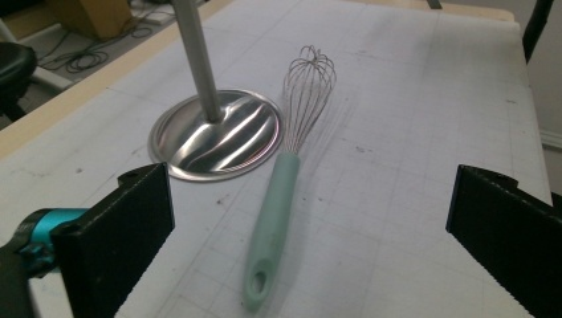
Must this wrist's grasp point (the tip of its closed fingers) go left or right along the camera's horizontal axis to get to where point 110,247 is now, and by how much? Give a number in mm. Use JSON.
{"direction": "left", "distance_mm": 47}

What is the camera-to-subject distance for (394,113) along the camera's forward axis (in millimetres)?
326

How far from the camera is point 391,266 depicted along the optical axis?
0.691ft

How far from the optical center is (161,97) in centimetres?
36.6

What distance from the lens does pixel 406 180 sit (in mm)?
262

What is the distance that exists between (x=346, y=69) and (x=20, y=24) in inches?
88.77

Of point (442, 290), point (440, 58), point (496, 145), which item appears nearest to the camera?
point (442, 290)

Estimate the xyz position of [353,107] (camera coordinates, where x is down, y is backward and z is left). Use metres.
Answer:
(-0.060, -0.335, -0.084)

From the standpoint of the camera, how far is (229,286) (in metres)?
0.206

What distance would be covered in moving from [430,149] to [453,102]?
90mm

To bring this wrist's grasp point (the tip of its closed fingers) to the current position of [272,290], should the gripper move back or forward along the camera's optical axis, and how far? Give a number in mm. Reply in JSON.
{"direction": "forward", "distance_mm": 89}

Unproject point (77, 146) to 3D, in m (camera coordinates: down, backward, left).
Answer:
(-0.014, -0.311, 0.222)

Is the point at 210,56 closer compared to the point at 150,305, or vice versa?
the point at 150,305

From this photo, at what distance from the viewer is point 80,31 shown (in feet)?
5.870

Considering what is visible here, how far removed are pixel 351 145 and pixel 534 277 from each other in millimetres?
234

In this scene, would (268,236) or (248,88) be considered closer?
(268,236)

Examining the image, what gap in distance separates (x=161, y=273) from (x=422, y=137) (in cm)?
27.4

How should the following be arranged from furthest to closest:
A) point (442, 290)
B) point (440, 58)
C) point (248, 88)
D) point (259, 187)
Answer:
1. point (440, 58)
2. point (248, 88)
3. point (259, 187)
4. point (442, 290)

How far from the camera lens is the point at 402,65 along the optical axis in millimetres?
392

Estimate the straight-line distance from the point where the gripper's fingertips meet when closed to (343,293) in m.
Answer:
0.127

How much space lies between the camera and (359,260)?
215 millimetres

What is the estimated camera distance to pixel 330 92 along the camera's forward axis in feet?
1.172

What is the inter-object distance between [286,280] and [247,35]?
39.7 centimetres

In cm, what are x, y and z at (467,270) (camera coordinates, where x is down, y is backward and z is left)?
(8.1, -20.6, -13.5)

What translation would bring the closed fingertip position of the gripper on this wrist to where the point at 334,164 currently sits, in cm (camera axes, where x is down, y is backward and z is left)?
(-0.2, -16.5, -4.2)

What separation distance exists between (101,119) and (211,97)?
0.156 meters
